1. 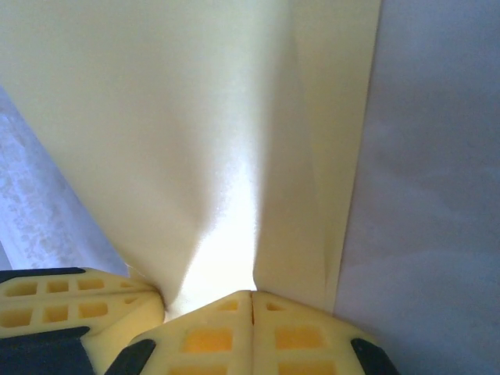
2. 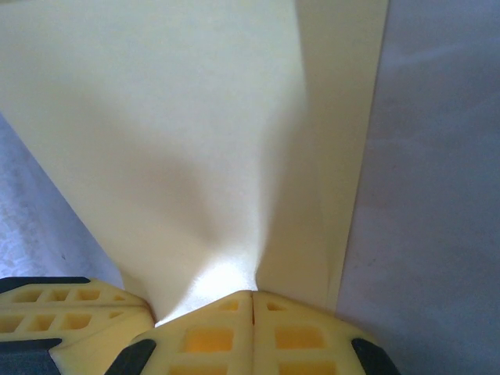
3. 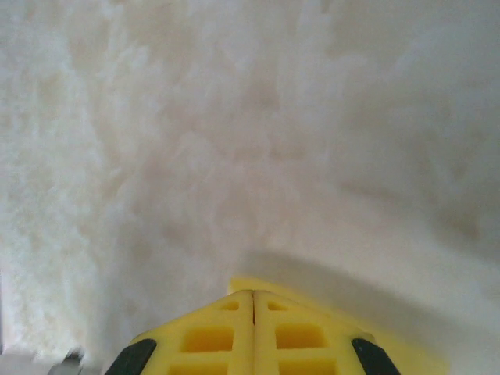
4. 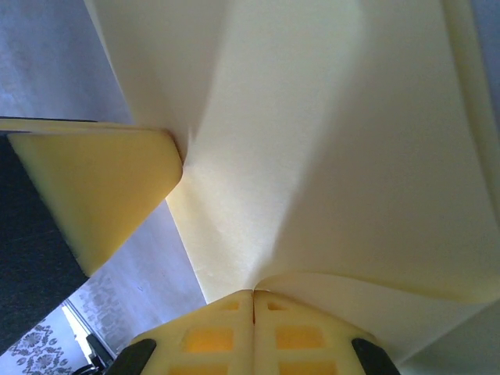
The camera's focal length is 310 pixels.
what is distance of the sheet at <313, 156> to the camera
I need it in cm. 6.4 centimetres
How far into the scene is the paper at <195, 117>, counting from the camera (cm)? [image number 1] 8.4 centimetres
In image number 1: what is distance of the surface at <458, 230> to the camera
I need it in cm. 5.1 centimetres
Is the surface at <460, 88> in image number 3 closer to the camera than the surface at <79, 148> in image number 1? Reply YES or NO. YES
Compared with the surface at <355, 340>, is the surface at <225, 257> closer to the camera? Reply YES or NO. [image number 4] NO
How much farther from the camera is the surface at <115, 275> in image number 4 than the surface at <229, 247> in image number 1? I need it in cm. 12.9 centimetres
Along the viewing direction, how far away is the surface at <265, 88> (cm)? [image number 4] 6.6 centimetres
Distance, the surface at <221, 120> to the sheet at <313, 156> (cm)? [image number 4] 2.8 centimetres
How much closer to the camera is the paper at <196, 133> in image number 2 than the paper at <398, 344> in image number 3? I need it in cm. 3.6 centimetres
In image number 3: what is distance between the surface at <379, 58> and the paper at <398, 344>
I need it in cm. 11.0 centimetres
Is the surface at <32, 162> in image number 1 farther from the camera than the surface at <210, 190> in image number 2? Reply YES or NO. YES
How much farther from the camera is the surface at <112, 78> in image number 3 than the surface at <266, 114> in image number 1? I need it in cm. 15.8 centimetres
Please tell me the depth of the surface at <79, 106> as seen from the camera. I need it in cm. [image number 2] 11.6 centimetres
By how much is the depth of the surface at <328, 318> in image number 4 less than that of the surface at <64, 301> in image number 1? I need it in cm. 4.2 centimetres
